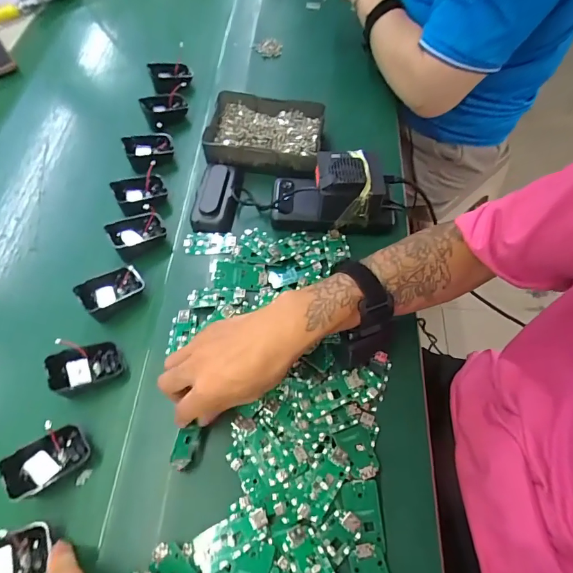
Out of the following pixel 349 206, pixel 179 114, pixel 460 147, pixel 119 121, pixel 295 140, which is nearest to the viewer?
pixel 349 206

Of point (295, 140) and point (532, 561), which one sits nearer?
point (532, 561)

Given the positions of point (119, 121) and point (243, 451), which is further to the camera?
point (119, 121)

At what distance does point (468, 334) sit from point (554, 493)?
0.554 metres

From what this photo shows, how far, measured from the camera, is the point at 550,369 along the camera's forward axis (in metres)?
0.391

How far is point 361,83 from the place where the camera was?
2.349 feet

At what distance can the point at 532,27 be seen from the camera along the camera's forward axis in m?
0.512

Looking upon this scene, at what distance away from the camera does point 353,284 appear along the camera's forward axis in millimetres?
360

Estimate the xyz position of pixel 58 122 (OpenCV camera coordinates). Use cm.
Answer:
(-36.9, -26.5, 64.5)

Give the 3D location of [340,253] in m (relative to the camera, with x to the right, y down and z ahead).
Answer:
(0.067, -0.041, 0.490)

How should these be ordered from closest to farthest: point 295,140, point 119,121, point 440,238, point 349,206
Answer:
point 440,238
point 349,206
point 295,140
point 119,121

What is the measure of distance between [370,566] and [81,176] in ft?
2.021

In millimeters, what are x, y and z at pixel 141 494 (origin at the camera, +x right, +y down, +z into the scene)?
(-147, 210, 403)

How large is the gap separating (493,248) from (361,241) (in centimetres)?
19.3

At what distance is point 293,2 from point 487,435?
33.48 inches

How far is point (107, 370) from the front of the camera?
42.7 centimetres

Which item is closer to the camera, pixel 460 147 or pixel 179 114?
pixel 179 114

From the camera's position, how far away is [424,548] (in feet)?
1.206

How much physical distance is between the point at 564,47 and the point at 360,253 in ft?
1.493

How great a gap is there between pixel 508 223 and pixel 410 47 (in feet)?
1.227

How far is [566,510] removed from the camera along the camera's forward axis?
0.381 metres

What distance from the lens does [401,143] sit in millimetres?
706

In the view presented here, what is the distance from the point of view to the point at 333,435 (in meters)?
0.383
